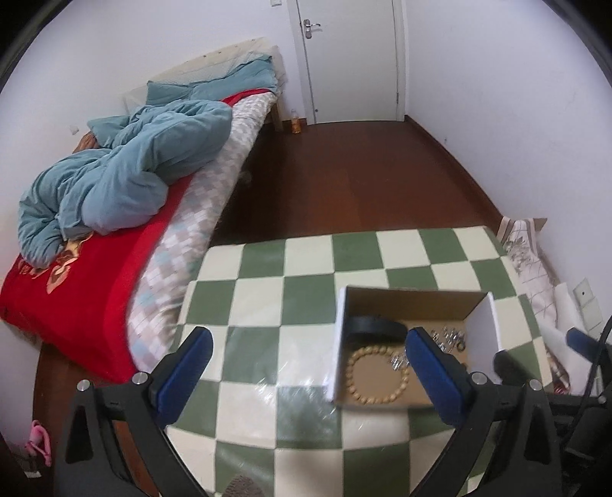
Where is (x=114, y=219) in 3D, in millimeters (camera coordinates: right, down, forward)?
(-407, -84, 363)

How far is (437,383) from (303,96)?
2.221 meters

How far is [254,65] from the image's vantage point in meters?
1.329

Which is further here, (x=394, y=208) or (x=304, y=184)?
(x=304, y=184)

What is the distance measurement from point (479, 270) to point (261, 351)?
352 millimetres

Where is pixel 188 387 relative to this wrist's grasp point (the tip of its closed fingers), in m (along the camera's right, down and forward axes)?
(-0.050, 0.020, -0.051)

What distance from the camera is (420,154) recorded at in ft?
4.661

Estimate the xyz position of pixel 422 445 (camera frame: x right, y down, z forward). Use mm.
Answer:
(128, 209, 177)

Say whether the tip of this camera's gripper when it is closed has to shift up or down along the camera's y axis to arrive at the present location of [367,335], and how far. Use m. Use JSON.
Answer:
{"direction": "down", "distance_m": 0.048}

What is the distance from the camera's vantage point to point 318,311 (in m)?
0.308

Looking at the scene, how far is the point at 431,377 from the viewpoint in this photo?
80 millimetres

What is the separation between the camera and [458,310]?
24.5 centimetres

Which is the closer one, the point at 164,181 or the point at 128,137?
the point at 164,181

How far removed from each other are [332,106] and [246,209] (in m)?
1.379

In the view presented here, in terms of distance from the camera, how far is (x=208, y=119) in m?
0.446

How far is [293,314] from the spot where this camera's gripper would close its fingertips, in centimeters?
18.4

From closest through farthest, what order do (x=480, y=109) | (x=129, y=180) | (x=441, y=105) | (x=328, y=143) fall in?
(x=129, y=180), (x=480, y=109), (x=441, y=105), (x=328, y=143)

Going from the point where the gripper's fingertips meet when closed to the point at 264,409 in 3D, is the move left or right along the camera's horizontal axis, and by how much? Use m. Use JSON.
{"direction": "left", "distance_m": 0.051}

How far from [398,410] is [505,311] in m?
0.221

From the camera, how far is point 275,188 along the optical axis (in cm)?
129.6

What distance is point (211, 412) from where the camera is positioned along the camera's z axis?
0.229 m

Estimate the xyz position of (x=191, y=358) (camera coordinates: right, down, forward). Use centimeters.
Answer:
(-5.1, 4.3, 8.7)

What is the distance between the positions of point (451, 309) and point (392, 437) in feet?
0.551

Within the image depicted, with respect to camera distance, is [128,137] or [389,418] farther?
[128,137]

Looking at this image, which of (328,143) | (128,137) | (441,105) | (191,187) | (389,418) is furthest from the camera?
(328,143)

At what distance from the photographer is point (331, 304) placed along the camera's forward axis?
0.312 meters

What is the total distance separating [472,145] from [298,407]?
1.477 metres
